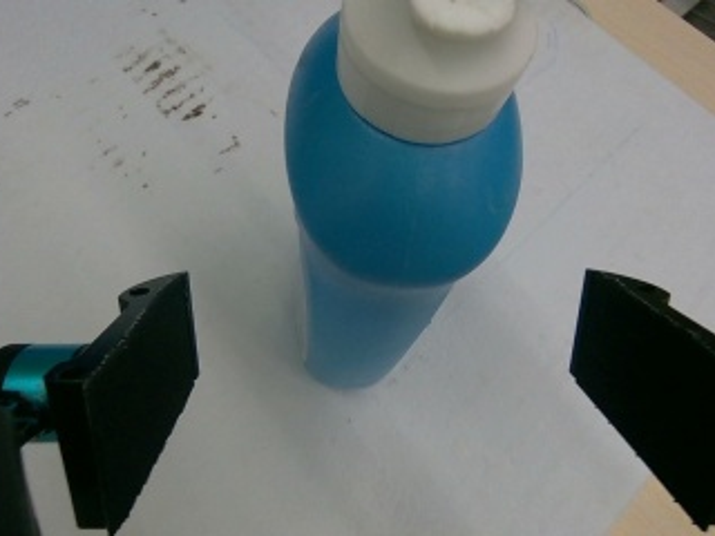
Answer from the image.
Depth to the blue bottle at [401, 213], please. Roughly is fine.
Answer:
About 93 millimetres.
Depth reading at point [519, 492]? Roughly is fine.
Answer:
About 230 millimetres.
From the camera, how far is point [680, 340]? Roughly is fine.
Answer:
About 77 millimetres.
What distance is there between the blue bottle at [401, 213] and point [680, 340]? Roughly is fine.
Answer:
About 49 millimetres.
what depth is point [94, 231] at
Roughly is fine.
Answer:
About 253 millimetres.
